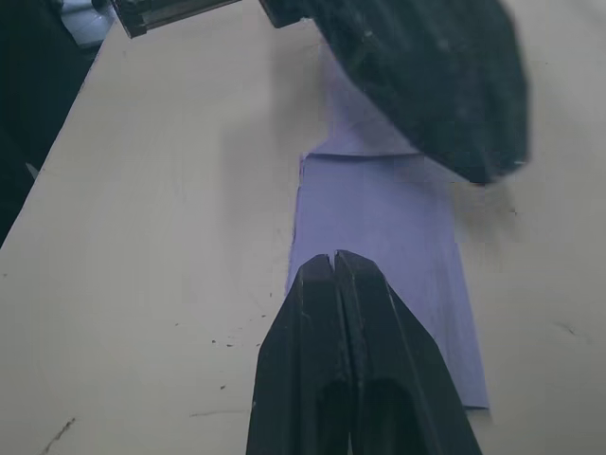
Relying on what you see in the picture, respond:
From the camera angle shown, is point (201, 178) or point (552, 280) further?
point (201, 178)

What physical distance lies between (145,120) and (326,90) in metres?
0.076

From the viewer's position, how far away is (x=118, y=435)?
0.301 feet

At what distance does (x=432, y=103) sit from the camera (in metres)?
0.084

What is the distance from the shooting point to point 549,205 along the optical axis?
105mm

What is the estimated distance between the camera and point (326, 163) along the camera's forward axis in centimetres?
12.4

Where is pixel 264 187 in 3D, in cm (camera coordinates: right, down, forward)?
(-1.3, -1.3, 12.5)

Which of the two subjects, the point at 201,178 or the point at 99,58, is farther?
the point at 99,58

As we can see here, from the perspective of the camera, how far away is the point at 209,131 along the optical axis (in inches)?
5.64

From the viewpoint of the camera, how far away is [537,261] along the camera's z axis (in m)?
0.097

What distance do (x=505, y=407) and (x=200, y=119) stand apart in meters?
0.136

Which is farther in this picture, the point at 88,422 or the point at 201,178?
the point at 201,178

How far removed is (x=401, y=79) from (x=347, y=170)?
4.1cm

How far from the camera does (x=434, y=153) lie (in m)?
0.092

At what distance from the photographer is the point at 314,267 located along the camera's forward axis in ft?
0.301

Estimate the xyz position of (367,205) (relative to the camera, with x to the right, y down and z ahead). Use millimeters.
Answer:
(20, -6, 114)

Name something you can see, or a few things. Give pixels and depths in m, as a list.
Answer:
- folded lavender sheet (412, 270): 0.101 m
